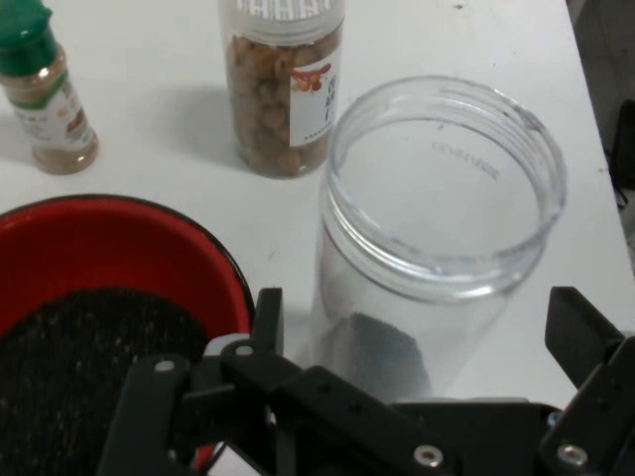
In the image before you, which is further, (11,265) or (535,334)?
(535,334)

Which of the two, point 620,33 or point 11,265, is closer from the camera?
point 11,265

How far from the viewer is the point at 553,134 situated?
0.403 metres

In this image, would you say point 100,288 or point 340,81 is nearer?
point 100,288

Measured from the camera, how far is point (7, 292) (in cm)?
29.2

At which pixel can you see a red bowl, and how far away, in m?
(109, 249), 0.299 m

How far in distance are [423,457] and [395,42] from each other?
15.66 inches

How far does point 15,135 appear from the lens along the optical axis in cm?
38.2

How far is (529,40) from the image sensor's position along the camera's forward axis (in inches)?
17.84

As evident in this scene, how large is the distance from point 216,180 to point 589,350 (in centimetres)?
26.1

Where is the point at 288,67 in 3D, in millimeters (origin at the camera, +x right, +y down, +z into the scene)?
(-15, -85, 300)

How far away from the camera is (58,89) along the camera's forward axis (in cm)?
32.2

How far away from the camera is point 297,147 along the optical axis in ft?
1.149

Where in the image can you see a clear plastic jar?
(436,239)

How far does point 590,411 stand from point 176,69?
37.6 cm

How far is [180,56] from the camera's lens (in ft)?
1.402

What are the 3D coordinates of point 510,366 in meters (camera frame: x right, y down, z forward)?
(0.099, 0.067, 0.312)

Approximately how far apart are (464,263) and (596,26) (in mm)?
1357

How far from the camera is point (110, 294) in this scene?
0.306m
